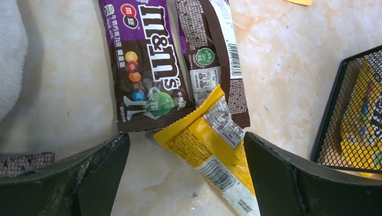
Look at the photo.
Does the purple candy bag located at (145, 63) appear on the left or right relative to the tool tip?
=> Left.
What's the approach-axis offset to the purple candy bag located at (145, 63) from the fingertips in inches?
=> 1.7 inches.
